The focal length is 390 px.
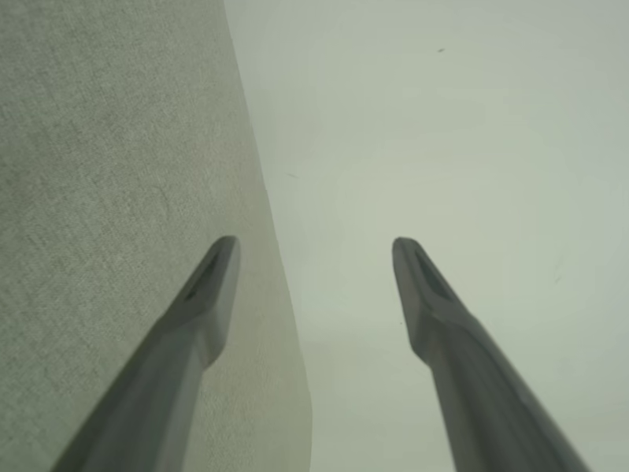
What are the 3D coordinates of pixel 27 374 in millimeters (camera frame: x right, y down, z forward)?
(-104, 50, 131)

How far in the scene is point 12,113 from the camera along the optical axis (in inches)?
5.06

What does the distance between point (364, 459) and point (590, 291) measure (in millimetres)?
819

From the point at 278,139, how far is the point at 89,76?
1.564 feet

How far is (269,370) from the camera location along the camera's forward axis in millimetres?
422

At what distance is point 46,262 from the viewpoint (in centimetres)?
14.1

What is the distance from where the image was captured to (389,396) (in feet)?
3.238

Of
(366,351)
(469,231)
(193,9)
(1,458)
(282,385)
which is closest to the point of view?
(1,458)

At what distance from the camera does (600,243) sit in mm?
696

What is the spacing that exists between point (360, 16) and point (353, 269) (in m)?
0.446

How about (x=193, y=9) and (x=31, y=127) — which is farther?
(x=193, y=9)

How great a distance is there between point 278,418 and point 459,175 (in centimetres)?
47.8

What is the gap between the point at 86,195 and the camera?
0.161 meters

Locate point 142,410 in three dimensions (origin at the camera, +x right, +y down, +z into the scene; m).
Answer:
(-0.028, 0.029, 0.061)

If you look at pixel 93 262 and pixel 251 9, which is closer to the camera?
pixel 93 262

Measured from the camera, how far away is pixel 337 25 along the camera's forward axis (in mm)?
538

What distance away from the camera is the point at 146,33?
212 millimetres

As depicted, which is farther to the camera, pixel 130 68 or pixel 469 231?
pixel 469 231

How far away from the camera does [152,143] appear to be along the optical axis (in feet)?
0.688

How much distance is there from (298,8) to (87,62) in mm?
440

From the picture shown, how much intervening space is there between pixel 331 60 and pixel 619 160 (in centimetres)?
49.3

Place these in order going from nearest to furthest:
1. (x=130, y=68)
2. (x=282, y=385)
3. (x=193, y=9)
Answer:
(x=130, y=68)
(x=193, y=9)
(x=282, y=385)

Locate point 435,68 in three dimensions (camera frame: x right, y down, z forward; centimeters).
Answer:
(17.7, -24.6, 56.3)
